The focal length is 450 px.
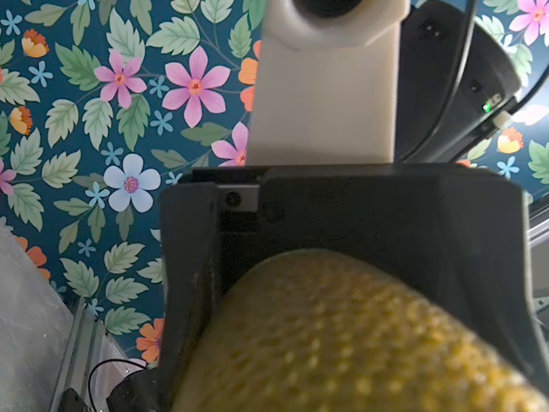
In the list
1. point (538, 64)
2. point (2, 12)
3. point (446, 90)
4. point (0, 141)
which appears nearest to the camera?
point (446, 90)

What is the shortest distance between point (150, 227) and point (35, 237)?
0.186 m

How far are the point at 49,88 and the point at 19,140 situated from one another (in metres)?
0.086

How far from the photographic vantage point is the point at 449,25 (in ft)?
0.741

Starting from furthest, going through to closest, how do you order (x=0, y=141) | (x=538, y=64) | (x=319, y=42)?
1. (x=538, y=64)
2. (x=0, y=141)
3. (x=319, y=42)

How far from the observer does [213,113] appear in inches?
26.63

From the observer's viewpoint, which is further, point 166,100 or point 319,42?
point 166,100

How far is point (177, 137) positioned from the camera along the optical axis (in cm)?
67.0

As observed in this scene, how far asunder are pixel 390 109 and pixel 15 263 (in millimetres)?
532

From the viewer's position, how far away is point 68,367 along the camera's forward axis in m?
0.516

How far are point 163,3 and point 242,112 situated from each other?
0.600 ft

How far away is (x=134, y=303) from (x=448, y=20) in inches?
24.25

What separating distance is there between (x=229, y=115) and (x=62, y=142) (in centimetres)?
25.5

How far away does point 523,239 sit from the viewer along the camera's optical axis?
5.33 inches

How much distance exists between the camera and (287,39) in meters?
0.148

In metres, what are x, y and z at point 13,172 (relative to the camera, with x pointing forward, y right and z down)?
(0.606, -0.395, -0.051)

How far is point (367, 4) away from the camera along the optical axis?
0.143m

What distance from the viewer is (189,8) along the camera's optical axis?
0.629m

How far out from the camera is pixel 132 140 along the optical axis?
0.650 m

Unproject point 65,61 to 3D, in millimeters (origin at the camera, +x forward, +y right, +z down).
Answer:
(593, -297, -197)

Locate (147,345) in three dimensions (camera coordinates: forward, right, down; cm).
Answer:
(73.6, -21.9, 22.6)

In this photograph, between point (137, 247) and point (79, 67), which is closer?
point (79, 67)

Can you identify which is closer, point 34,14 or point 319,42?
point 319,42
